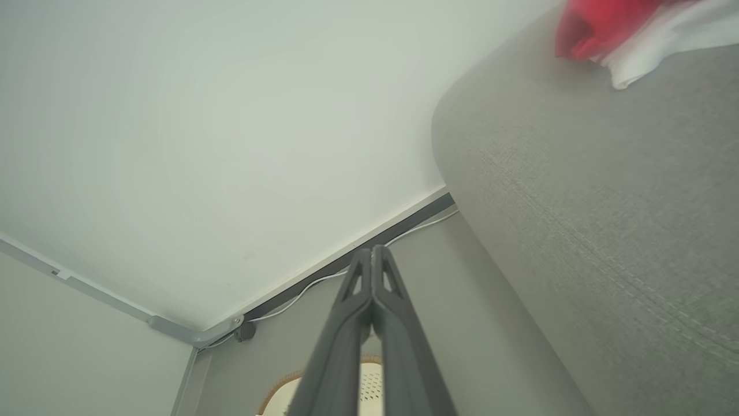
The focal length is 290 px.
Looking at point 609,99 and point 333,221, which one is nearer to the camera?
point 609,99

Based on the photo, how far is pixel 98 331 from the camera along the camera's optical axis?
0.737 metres

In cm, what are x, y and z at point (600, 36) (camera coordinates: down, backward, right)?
(-14.7, -20.7, 17.8)

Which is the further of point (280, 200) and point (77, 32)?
point (280, 200)

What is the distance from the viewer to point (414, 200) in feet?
2.572

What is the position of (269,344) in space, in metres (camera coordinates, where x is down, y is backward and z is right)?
(0.347, -0.863, -0.299)

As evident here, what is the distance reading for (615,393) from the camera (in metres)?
0.186

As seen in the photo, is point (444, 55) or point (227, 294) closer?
point (444, 55)

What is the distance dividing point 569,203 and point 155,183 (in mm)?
777

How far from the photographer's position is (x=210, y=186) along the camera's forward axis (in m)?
0.670

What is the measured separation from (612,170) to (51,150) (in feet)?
2.993

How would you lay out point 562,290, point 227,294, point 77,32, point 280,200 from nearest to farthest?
1. point 562,290
2. point 77,32
3. point 280,200
4. point 227,294

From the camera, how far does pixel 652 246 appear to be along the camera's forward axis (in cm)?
15.4

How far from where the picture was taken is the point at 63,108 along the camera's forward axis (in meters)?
0.520

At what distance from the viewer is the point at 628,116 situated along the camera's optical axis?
0.197 meters

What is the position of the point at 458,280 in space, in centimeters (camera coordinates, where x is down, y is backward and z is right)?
(11.3, -64.0, 20.3)

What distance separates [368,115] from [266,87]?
212mm

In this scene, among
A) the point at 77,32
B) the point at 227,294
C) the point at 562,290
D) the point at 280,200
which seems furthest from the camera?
the point at 227,294

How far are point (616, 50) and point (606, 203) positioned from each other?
0.135 m

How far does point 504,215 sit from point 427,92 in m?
0.433

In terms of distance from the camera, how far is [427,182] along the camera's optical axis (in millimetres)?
754

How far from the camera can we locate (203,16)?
0.470m

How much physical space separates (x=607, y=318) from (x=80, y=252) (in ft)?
3.466
